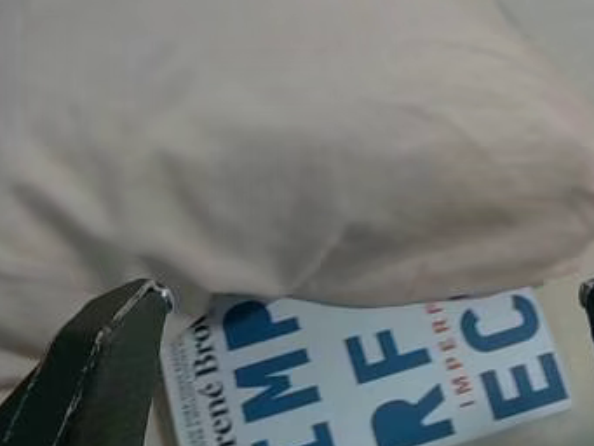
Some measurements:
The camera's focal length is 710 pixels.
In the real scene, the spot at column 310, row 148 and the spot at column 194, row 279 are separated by 7.6 centimeters, point to point.
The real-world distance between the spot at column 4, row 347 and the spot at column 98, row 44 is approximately 13.7 centimeters.
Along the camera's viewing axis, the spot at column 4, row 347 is 30.8 centimeters out.
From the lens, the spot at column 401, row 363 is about 37.4 centimeters away.
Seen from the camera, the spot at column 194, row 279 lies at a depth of 31.2 centimeters.
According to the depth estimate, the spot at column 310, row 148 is 30.0 centimeters from the camera.
